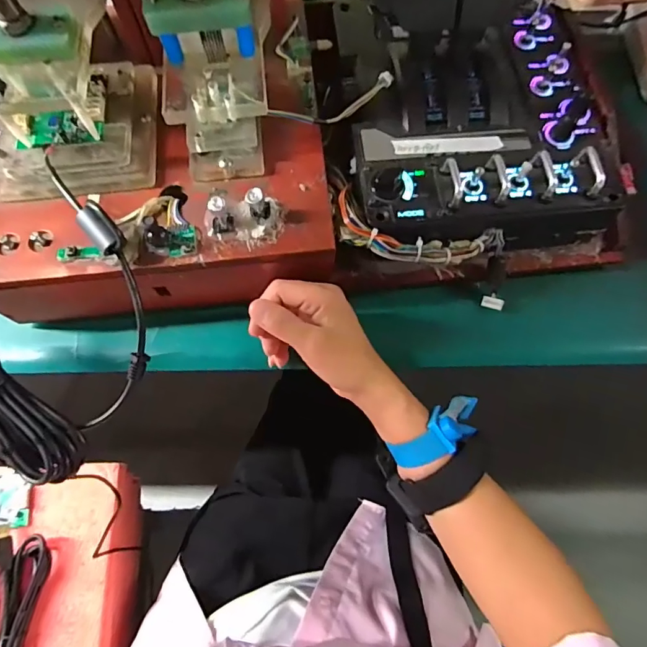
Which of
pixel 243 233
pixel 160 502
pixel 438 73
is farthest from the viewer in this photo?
pixel 160 502

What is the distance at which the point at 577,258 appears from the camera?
361 millimetres

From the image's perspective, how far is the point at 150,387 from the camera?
95.0cm

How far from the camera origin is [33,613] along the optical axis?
427mm

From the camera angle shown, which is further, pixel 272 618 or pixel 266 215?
pixel 272 618

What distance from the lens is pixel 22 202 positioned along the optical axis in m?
0.31

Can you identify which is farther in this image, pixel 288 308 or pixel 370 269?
pixel 370 269

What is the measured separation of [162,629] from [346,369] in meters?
0.36

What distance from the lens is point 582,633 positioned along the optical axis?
270 millimetres

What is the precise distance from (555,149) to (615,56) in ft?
0.71

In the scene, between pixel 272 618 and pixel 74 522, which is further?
pixel 74 522

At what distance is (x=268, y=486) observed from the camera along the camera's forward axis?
1.884ft

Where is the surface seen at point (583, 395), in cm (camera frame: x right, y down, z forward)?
(76.0, 21.2, 135.6)

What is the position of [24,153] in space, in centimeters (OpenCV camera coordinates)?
(-19.8, -11.2, 29.5)

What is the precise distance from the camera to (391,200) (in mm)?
313

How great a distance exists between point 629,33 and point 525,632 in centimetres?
53.0

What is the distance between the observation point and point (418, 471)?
0.32 m

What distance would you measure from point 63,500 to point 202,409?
56.4cm

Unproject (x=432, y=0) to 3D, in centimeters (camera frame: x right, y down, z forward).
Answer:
(7.9, -23.5, 33.6)

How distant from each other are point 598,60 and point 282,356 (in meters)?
0.43

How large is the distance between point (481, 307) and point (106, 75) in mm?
325

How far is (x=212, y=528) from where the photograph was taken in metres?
0.52

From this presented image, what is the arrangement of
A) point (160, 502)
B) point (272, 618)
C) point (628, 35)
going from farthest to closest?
point (160, 502), point (628, 35), point (272, 618)
